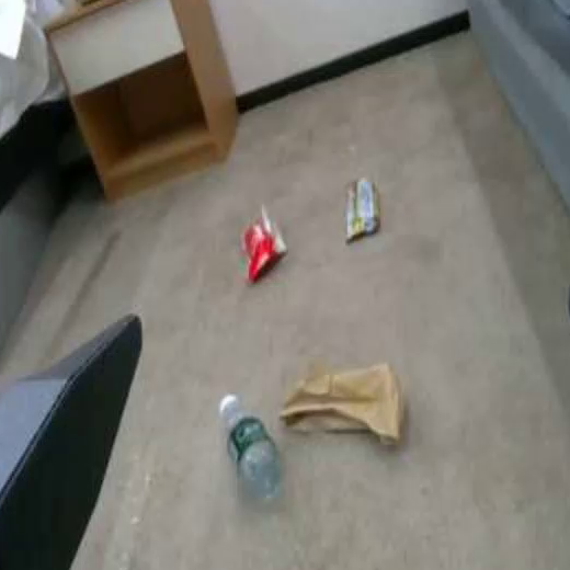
<question>How far into the scene is the brown paper, counting from the camera?</question>
<answer>Roughly 74.4 centimeters.</answer>
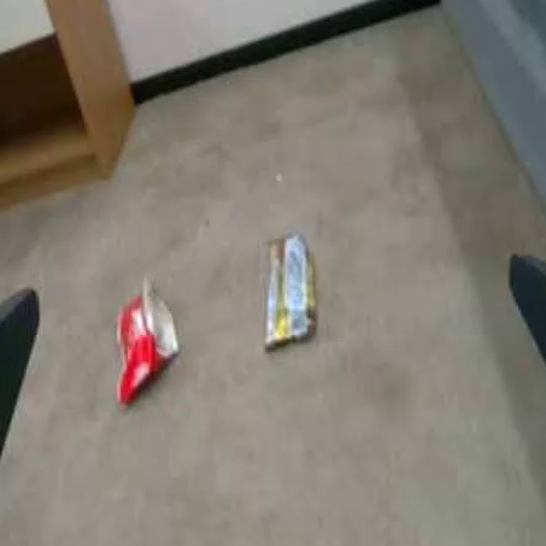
<question>How far into the scene is the yellow-green wrapper, counting from the camera?</question>
<answer>Roughly 85.2 centimeters.</answer>
